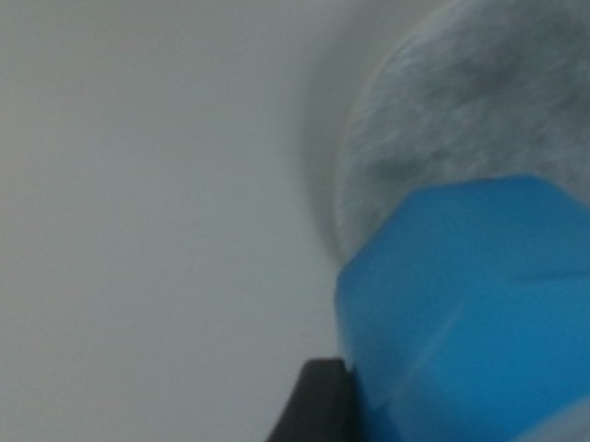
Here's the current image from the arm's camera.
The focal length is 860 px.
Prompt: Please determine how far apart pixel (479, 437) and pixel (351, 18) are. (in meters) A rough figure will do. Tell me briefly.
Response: Looks like 0.11 meters.

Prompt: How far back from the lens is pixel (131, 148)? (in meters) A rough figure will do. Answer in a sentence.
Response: I'd say 0.18 meters.

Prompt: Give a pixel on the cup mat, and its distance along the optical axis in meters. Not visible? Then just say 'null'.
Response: (543, 103), 0.18 meters

